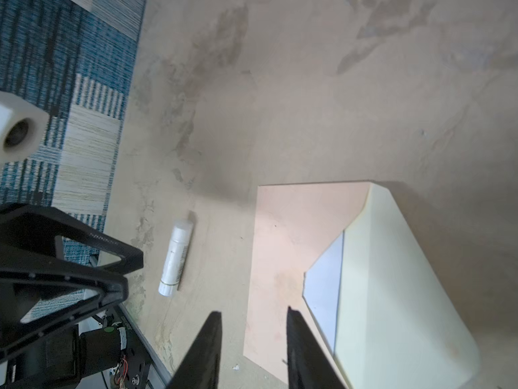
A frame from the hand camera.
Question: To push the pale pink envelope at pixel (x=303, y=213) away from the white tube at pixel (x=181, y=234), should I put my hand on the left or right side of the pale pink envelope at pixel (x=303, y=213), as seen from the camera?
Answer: left

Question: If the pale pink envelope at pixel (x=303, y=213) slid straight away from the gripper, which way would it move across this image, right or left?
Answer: right

